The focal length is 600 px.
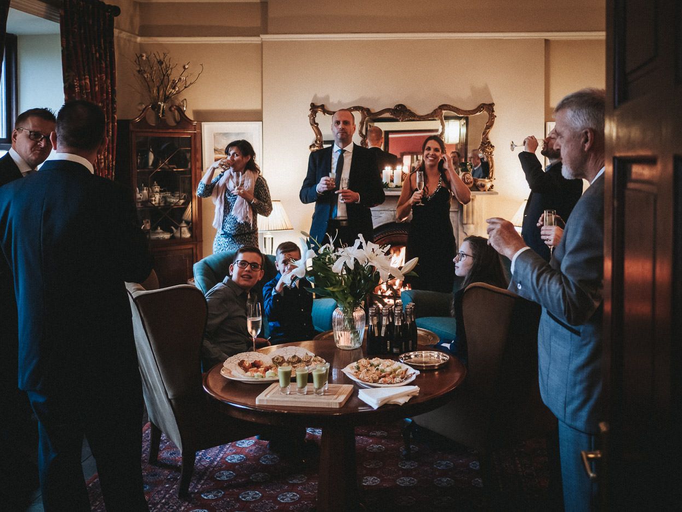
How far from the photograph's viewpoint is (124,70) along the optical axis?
19.8ft

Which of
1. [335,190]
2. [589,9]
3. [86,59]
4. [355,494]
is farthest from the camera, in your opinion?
[589,9]

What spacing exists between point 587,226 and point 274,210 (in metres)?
4.55

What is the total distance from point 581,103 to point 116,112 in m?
5.19

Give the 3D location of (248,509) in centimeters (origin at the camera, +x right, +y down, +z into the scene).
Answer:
(-39, 108, 254)

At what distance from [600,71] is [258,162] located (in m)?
3.72

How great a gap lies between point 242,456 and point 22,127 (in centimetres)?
188

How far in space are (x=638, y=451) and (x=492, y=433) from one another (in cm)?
168

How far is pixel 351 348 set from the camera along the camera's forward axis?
275 centimetres

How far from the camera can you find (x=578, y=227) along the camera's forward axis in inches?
57.9

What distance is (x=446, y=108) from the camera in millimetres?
6108

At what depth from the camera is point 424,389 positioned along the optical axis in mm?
2137

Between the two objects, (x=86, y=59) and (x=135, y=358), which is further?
(x=86, y=59)

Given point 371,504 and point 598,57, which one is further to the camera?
point 598,57

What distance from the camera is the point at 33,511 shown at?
2498 millimetres

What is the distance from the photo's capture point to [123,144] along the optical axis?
5.65 m

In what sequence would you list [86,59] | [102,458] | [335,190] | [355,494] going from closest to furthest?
[102,458]
[355,494]
[335,190]
[86,59]

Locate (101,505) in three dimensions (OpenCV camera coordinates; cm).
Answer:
(-102, 107, 256)

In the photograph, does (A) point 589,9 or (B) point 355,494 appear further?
(A) point 589,9

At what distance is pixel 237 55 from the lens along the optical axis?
249 inches

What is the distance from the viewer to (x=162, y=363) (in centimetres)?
247

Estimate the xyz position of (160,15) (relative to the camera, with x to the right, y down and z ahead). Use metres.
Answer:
(-1.89, -2.53, 6.29)

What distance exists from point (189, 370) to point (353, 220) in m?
1.88
